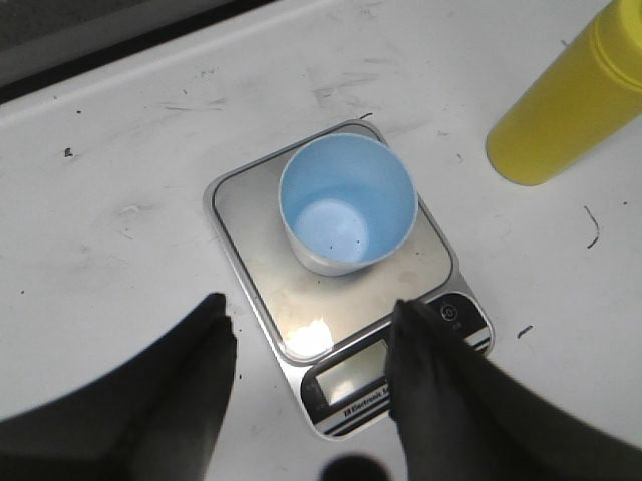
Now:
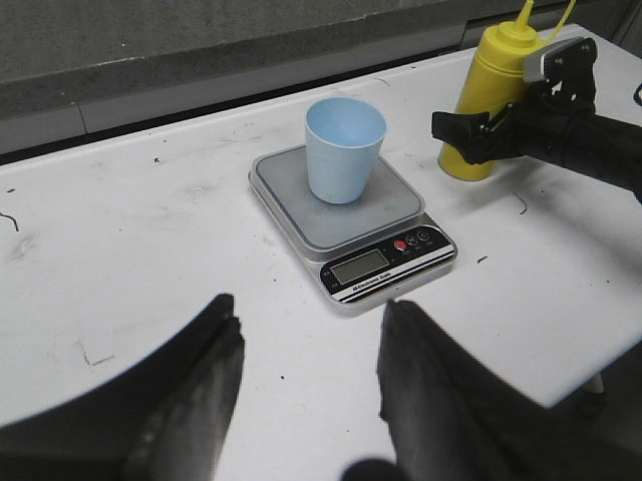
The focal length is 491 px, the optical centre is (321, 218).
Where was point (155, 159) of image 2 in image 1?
[67, 151]
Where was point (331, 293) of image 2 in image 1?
[314, 420]
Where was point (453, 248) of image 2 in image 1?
[490, 332]
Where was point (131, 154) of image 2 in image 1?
[30, 141]
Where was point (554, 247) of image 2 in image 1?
[625, 306]
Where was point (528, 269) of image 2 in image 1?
[584, 347]
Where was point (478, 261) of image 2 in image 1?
[519, 334]
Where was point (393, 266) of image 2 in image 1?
hidden
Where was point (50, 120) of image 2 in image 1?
out of view
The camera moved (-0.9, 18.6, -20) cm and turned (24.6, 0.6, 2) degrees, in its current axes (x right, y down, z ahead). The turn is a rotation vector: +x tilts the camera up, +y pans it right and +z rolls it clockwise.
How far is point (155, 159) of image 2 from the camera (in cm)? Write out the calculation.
In image 1: (67, 151)
Lens distortion: small
Corrected for the turn = (67, 151) rotated by (-24.6, -0.6, -2) degrees = (52, 376)
Parallax in y = 376 - 159 = 217 px
Pixels from centre = 376 - 218 = 158 px
Depth = (focal length × move down - pixels from centre × move ahead) / parallax = (491 × 18.6 - 158 × (-20)) / 217 = (9132.6 - (-3160)) / 217 = 12292.6 / 217 = 56.6 cm
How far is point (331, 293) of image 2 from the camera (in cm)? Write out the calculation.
In image 1: (314, 420)
Lens distortion: small
Corrected for the turn = (314, 420) rotated by (-24.6, -0.6, -2) degrees = (320, 744)
Parallax in y = 744 - 293 = 451 px
Pixels from centre = 744 - 218 = 526 px
Depth = (focal length × move down - pixels from centre × move ahead) / parallax = (491 × 18.6 - 526 × (-20)) / 451 = (9132.6 - (-10520)) / 451 = 19652.6 / 451 = 43.6 cm
